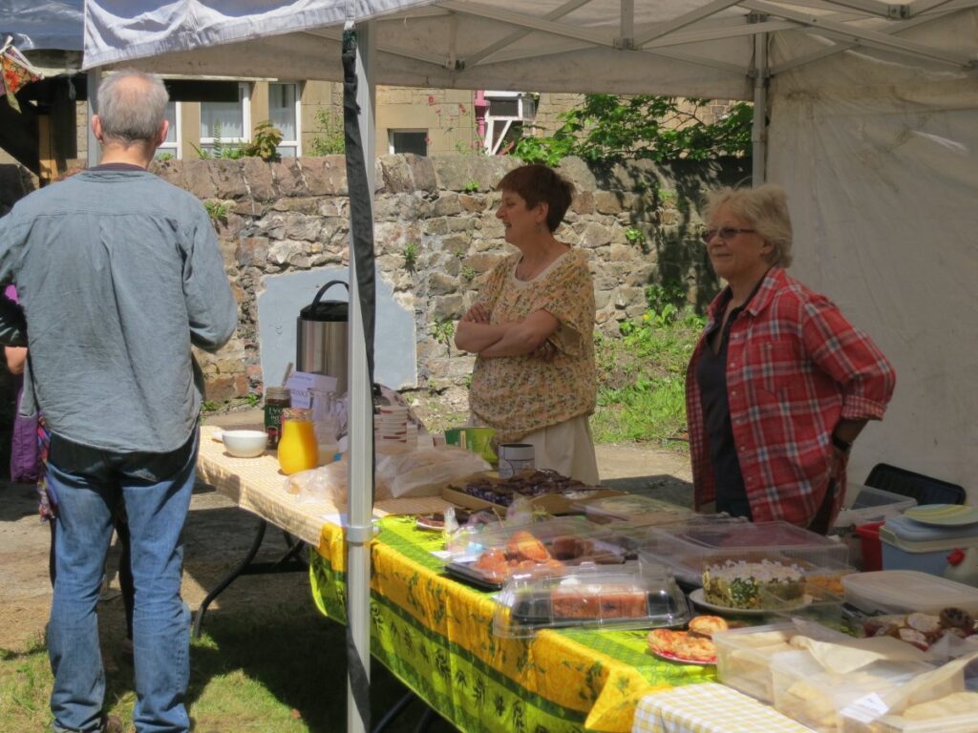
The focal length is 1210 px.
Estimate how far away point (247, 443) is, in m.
4.074
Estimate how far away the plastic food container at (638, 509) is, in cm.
296.1
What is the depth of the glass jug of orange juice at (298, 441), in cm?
371.3
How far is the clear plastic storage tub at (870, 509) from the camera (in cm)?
363.5
